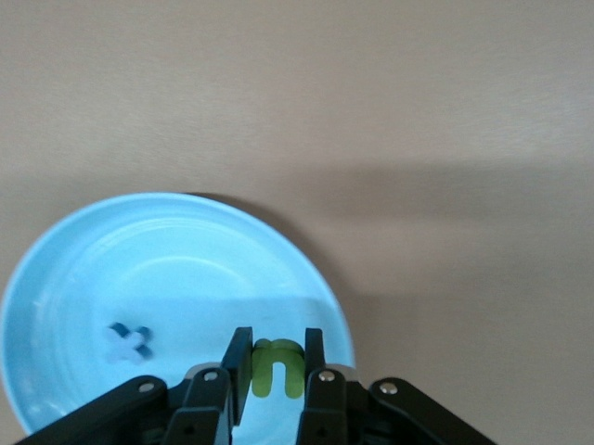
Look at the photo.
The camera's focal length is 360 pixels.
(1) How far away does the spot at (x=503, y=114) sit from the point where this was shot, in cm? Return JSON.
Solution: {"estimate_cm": 19.0}
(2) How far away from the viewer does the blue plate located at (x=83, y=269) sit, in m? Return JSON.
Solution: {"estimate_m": 0.210}
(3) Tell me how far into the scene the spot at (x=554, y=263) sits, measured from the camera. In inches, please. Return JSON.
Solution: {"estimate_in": 8.0}
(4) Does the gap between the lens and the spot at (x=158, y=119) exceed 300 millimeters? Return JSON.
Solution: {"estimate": false}
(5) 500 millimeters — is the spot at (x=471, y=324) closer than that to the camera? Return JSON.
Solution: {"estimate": true}
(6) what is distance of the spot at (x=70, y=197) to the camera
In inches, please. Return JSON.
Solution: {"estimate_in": 8.3}
